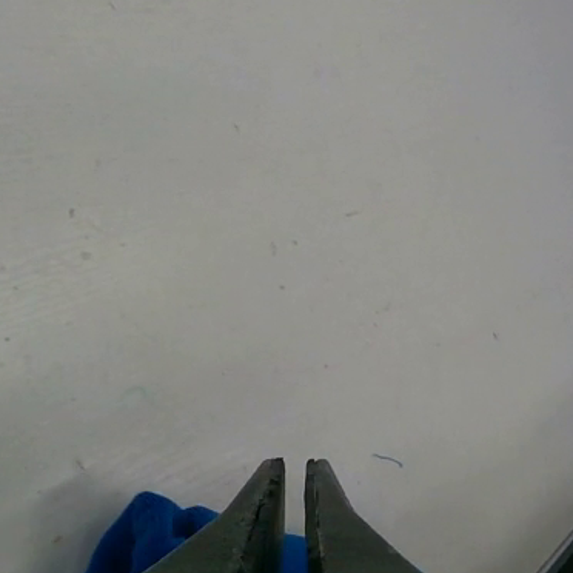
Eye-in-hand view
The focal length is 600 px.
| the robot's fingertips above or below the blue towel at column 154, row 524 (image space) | above |
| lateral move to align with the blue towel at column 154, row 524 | left 6 cm |
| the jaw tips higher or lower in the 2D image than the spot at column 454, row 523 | higher |
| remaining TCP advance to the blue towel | 3 cm |
